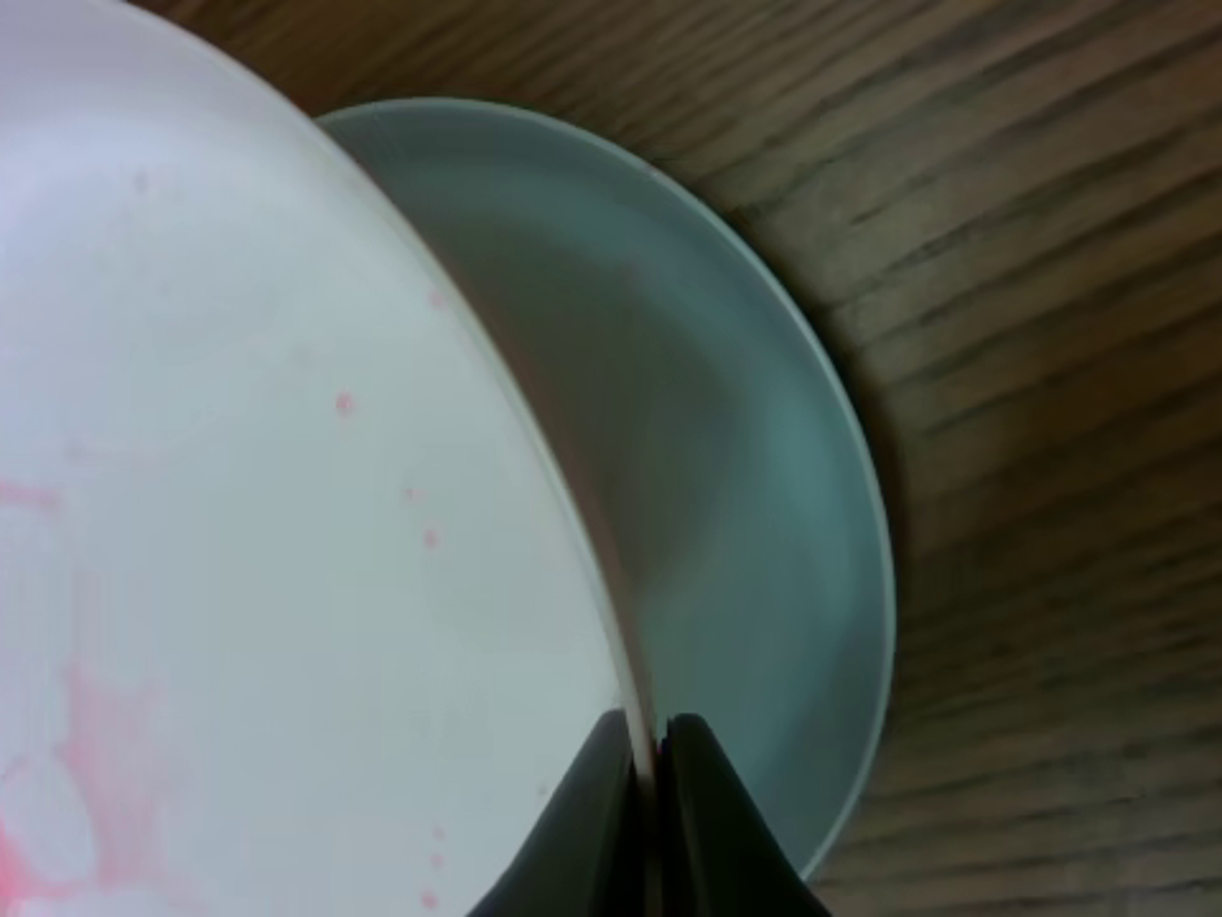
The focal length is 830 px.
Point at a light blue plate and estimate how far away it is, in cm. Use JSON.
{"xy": [642, 319], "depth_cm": 16.0}
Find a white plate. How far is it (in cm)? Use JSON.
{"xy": [230, 661], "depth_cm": 11.6}
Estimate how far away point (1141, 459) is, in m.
0.140
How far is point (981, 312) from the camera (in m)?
0.145
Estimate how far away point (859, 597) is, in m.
0.156
